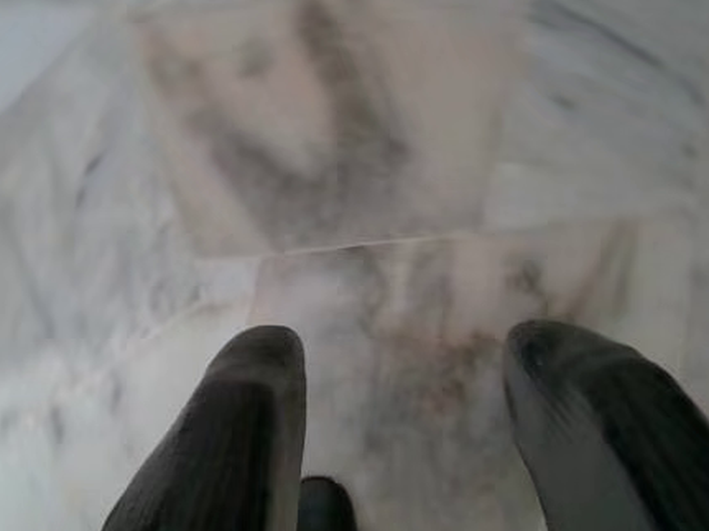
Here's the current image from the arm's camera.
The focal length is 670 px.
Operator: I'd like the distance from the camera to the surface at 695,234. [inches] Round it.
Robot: 28 inches
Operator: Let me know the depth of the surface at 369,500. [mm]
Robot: 656 millimeters
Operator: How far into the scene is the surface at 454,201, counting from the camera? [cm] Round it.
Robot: 72 centimeters
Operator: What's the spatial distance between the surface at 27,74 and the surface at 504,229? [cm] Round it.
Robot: 61 centimeters
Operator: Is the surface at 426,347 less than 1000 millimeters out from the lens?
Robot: yes
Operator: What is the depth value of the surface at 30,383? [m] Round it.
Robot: 0.71 meters
